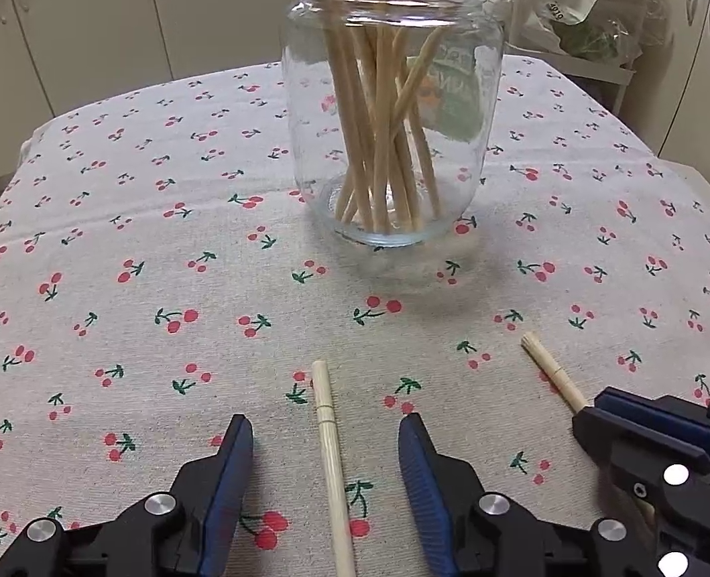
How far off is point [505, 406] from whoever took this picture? about 13.3 cm
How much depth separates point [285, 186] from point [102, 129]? about 5.7 cm
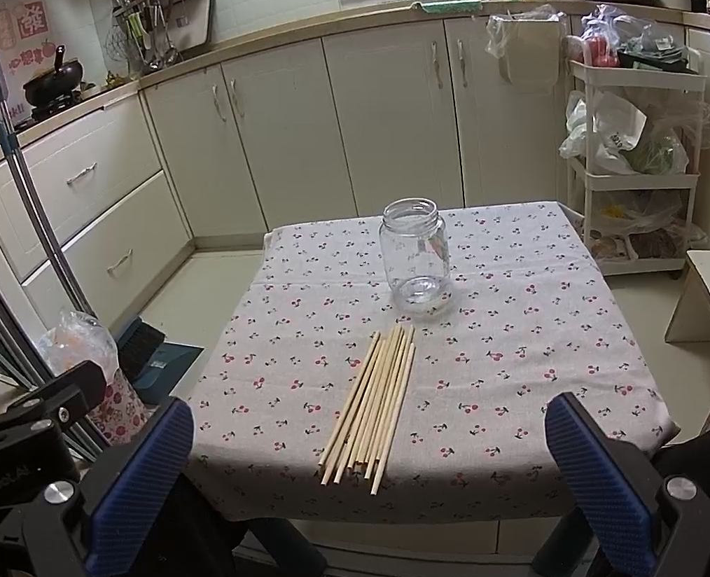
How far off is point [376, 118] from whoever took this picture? about 127.2 cm
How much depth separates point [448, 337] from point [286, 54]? about 71.7 cm
